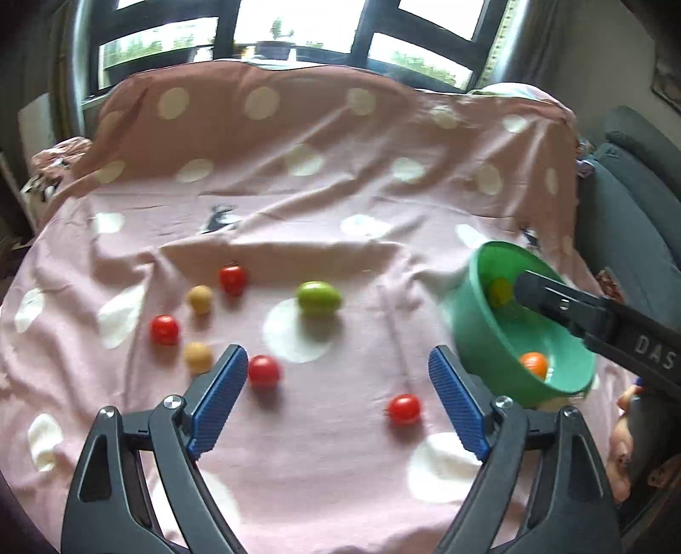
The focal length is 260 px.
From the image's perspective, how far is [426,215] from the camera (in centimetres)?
41.4

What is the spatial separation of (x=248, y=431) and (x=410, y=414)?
127mm

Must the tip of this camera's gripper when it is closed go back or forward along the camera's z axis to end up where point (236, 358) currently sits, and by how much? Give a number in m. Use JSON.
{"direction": "back", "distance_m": 0.032}

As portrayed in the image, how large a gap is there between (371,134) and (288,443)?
507 millimetres

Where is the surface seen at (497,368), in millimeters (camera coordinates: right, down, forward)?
(135, 77, 187)

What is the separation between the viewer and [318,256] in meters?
0.276

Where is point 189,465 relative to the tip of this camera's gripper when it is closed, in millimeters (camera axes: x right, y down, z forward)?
(-37, 11, -87)

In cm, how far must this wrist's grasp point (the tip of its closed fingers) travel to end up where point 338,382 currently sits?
9.7

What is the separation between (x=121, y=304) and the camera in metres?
0.179

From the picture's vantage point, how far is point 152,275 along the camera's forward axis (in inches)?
8.10

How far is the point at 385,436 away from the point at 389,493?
0.051 m

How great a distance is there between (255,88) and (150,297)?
42.1 centimetres

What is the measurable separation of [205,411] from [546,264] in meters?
0.387

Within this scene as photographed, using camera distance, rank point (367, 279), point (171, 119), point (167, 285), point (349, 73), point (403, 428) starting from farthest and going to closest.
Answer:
point (349, 73)
point (171, 119)
point (367, 279)
point (167, 285)
point (403, 428)

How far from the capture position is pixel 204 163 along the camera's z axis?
1.273 ft

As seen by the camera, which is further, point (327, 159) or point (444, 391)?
point (327, 159)

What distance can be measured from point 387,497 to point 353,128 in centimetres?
54.4

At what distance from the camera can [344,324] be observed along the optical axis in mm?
252

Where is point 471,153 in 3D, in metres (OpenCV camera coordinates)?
(0.290, -0.279, 0.480)

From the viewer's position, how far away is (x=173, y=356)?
18.9 cm

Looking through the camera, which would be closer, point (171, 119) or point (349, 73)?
point (171, 119)

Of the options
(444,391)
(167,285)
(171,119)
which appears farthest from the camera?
(171,119)

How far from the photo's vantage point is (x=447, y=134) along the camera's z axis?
47.8 cm

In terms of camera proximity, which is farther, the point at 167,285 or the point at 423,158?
the point at 423,158

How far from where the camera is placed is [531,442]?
52mm

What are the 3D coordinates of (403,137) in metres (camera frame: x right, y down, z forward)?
(0.127, -0.289, 0.470)

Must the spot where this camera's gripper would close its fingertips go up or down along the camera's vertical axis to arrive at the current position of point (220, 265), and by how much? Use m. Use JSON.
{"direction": "up", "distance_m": 0.049}
